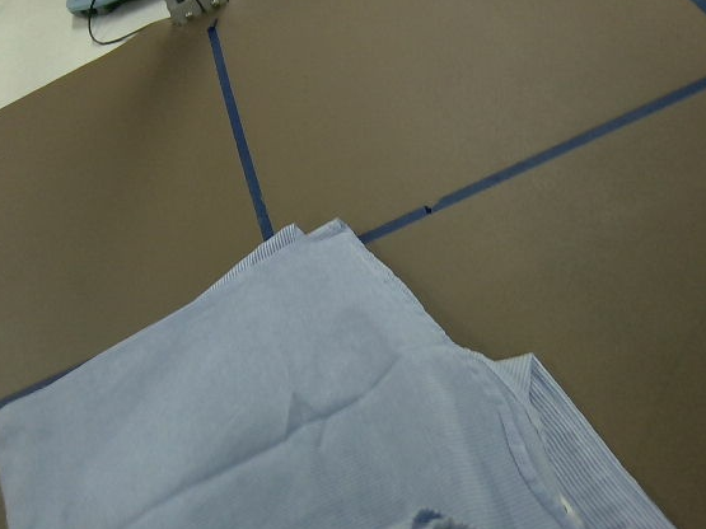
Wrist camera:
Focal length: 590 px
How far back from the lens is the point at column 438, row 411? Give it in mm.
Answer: 369 millimeters.
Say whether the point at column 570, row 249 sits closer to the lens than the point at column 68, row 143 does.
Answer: Yes.
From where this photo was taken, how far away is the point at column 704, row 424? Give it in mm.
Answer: 319 millimeters.
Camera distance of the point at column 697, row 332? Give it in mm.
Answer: 344 millimeters.
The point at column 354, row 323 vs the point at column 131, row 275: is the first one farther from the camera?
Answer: No.
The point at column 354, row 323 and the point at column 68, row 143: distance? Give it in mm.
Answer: 418 millimeters.
